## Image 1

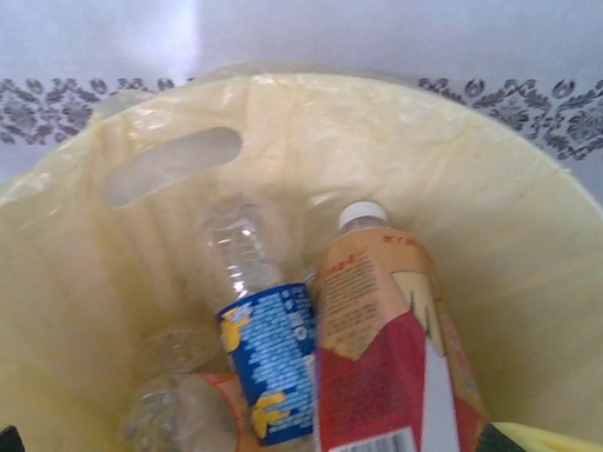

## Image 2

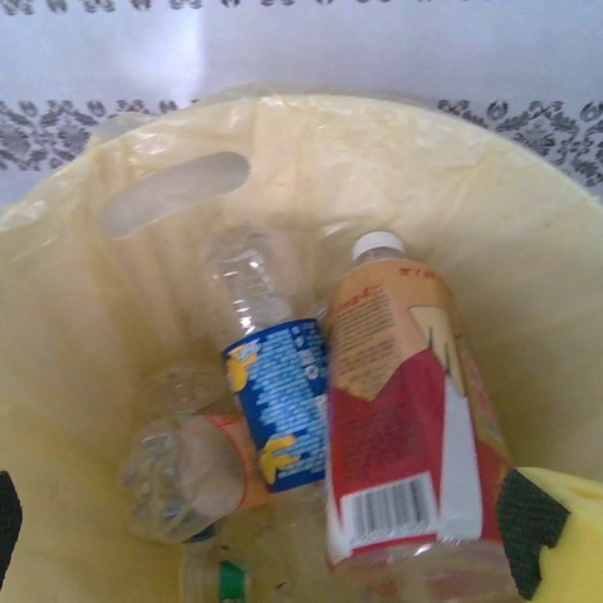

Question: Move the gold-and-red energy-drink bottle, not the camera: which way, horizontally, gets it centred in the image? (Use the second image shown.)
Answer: Left

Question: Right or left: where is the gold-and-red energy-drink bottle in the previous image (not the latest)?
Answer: Right

